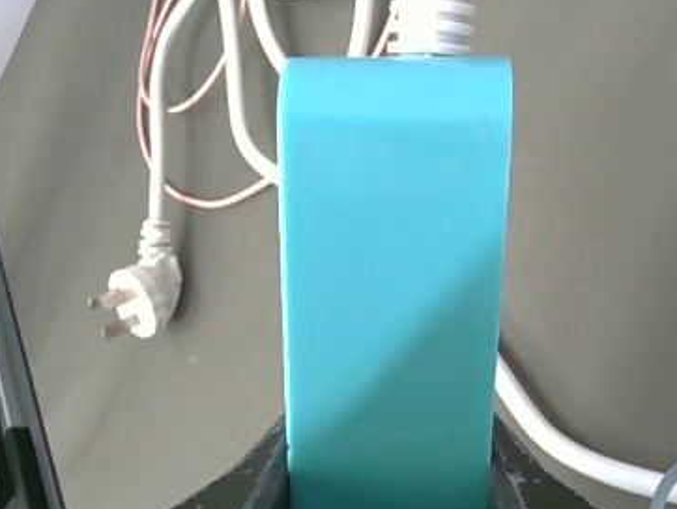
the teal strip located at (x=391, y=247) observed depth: 4 in
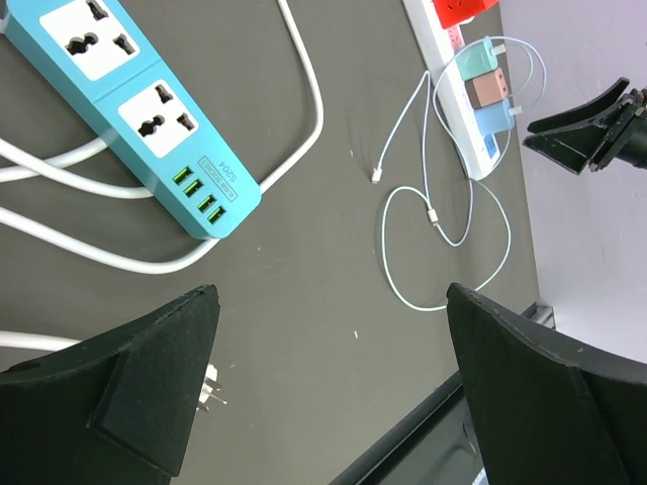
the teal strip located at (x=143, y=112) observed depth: 9 in
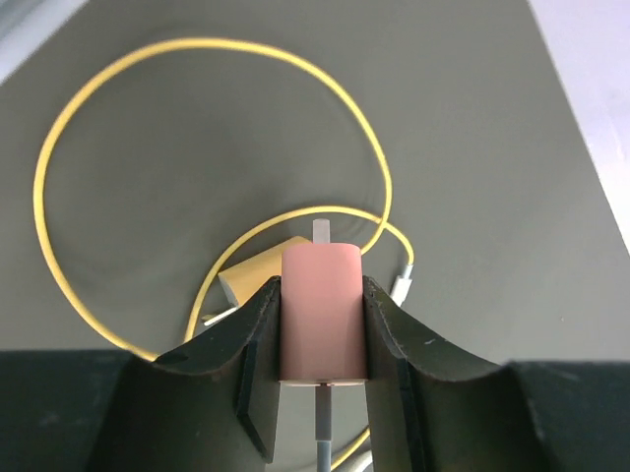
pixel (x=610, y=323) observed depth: 15 in
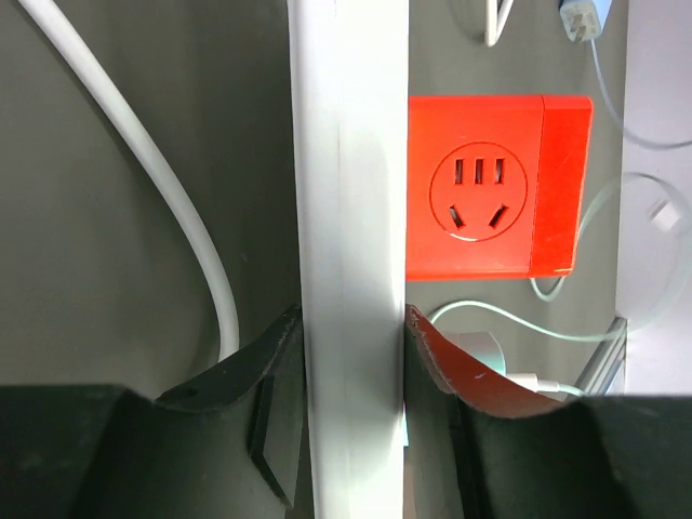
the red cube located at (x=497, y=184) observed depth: 5 in
